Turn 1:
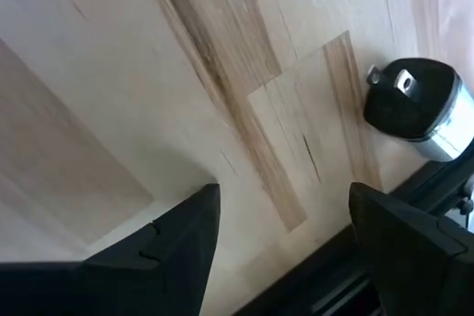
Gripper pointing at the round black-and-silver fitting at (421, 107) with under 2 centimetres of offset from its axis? no
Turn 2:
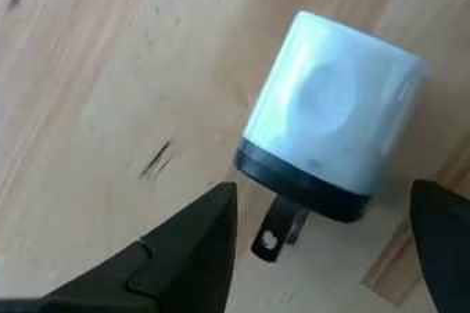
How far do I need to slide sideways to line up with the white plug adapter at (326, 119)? left by 0.4 centimetres
